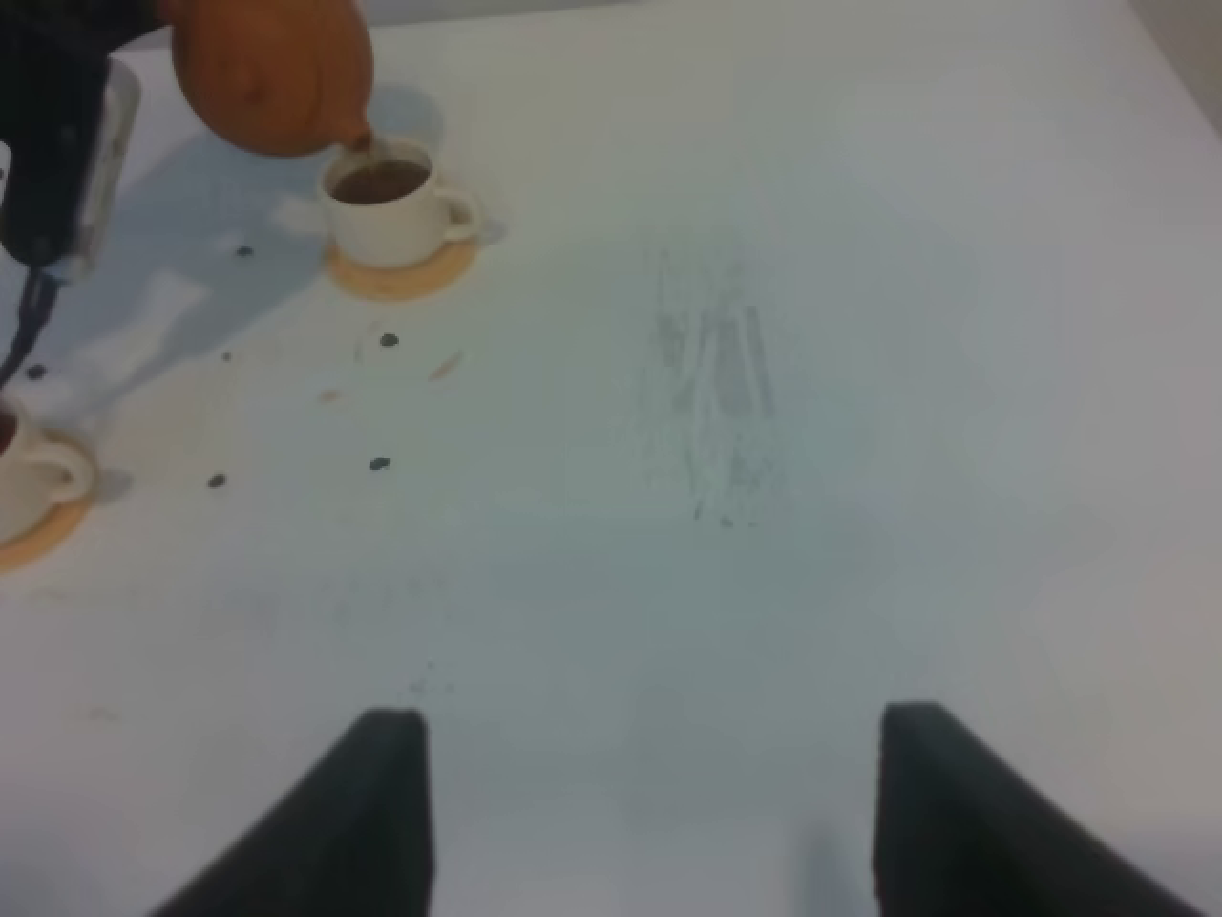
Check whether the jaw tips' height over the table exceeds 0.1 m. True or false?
true
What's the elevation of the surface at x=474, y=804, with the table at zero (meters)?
approx. 0.000 m
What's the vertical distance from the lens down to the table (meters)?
approx. 0.354 m
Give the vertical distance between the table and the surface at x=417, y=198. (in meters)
approx. 0.043 m
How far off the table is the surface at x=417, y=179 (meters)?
approx. 0.036 m
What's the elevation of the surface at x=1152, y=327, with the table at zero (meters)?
approx. 0.000 m
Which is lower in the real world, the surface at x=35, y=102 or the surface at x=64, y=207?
the surface at x=64, y=207
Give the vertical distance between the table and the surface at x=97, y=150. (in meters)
approx. 0.137 m
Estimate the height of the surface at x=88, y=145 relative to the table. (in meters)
approx. 0.139 m
